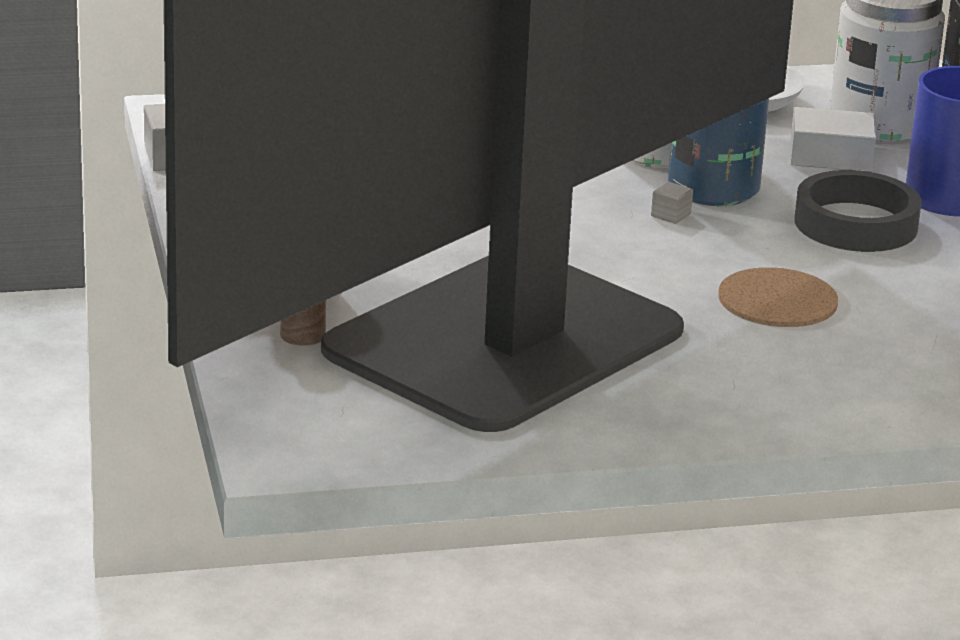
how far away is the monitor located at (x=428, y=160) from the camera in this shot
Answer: 175 cm
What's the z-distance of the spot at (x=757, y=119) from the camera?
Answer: 207 cm
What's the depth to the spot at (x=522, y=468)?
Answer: 174 cm
